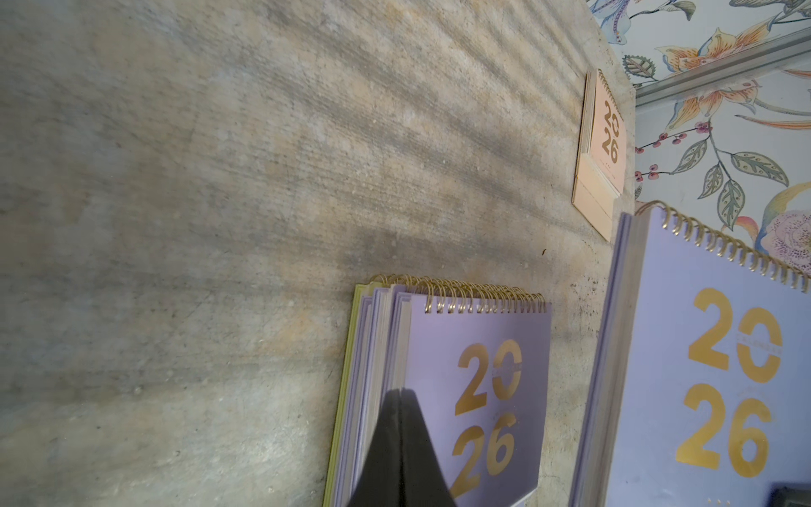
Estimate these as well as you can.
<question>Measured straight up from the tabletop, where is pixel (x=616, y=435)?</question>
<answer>approx. 5 inches</answer>
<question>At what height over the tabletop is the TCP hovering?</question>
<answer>approx. 3 inches</answer>
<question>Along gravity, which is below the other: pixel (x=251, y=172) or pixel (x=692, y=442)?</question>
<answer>pixel (x=251, y=172)</answer>
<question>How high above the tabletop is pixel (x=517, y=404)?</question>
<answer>approx. 2 inches</answer>
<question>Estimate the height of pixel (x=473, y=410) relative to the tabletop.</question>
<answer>approx. 2 inches</answer>
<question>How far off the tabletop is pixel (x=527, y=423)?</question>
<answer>approx. 2 inches</answer>
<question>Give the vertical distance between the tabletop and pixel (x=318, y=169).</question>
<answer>approx. 0 inches</answer>
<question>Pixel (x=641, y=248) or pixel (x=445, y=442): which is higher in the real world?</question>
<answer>pixel (x=641, y=248)</answer>
